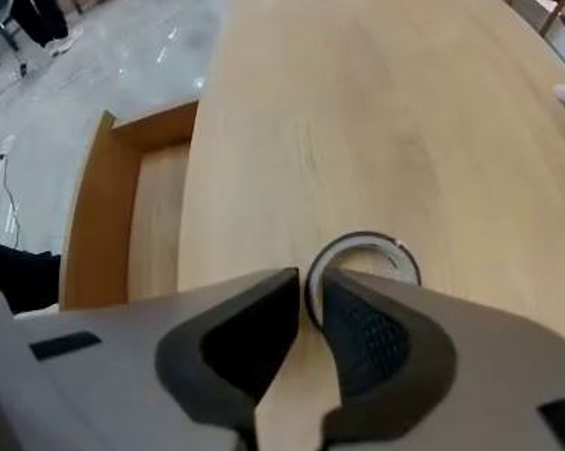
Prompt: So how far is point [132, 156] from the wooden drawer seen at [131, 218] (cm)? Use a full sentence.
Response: In the real scene, point [132, 156] and the wooden drawer seen at [131, 218] are separated by 9.0 cm, point to point.

